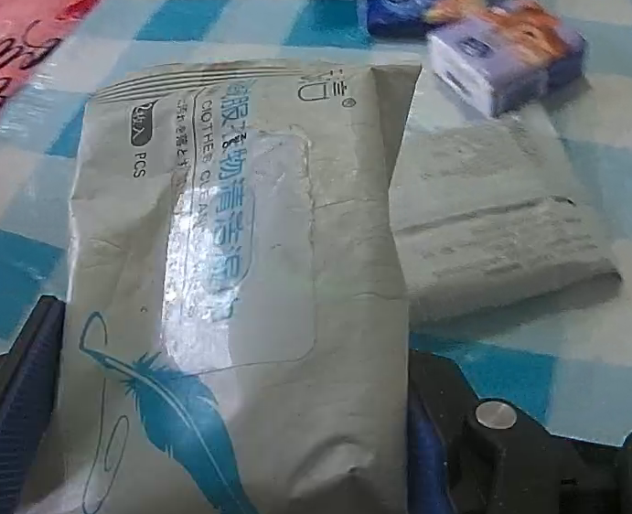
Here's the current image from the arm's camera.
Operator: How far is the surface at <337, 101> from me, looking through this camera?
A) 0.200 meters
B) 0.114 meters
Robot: B
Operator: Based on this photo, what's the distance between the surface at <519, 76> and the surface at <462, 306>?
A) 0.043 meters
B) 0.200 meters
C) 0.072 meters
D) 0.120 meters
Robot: D
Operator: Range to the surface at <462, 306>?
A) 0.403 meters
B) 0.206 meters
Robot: B
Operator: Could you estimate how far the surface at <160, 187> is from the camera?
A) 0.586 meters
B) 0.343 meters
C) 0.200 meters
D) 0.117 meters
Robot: D
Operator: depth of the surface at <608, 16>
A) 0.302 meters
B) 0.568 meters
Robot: A
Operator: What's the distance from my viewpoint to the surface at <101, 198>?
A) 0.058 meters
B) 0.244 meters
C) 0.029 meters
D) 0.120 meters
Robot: D
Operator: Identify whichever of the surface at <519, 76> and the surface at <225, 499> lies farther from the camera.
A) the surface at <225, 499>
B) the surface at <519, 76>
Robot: B
